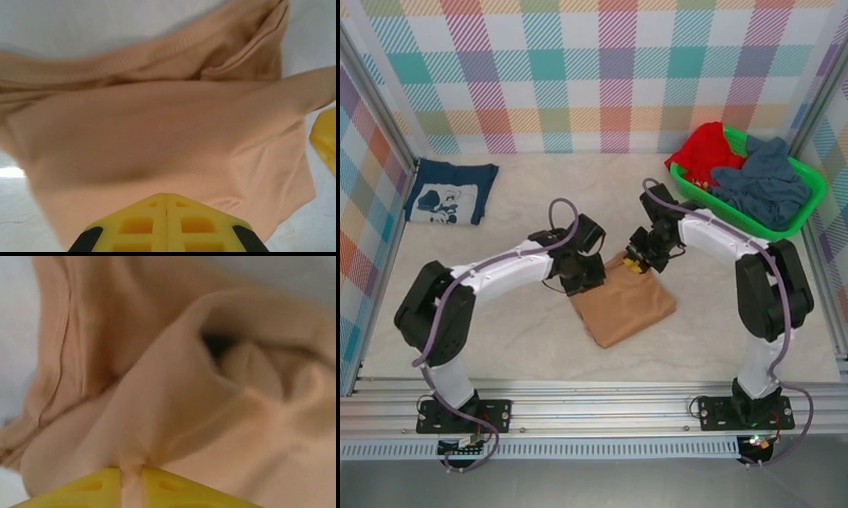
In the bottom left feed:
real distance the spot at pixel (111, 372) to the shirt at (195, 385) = 54 millimeters
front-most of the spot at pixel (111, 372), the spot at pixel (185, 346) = The spot at pixel (185, 346)
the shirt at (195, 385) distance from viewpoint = 96 millimeters
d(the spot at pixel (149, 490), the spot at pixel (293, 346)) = 59 millimeters
